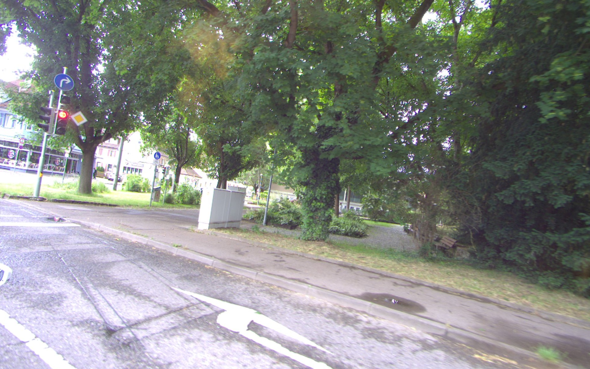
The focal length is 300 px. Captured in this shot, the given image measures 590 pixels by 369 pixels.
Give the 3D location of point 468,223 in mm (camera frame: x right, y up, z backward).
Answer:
(5241, -896, -9217)

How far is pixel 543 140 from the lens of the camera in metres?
6.91

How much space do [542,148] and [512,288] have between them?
302cm

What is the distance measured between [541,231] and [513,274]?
1.37 metres

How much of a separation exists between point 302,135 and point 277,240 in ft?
11.2

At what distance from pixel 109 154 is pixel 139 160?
20.0 feet

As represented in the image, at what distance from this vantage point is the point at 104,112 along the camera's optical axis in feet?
50.0

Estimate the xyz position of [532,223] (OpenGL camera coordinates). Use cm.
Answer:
(606, -76, -779)

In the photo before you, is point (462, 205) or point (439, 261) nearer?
point (462, 205)

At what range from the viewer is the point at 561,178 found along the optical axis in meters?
6.35

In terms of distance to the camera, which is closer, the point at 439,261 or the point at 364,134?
the point at 364,134

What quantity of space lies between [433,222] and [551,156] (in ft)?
9.80

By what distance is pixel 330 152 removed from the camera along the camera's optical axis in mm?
8397

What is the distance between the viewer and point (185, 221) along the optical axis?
12.2 meters

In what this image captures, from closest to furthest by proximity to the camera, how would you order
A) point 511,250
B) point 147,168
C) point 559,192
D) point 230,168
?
point 559,192 → point 511,250 → point 230,168 → point 147,168

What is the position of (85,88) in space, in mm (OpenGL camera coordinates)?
(-9743, 4653, -14011)

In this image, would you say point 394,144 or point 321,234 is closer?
point 394,144

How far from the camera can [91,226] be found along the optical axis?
311 inches

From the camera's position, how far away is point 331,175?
9.69 m

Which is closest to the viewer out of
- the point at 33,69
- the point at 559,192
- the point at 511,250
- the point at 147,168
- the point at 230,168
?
the point at 559,192

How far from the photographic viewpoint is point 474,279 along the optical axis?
7259 mm

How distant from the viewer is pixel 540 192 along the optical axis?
6653 millimetres

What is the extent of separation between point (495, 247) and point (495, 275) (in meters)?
1.69
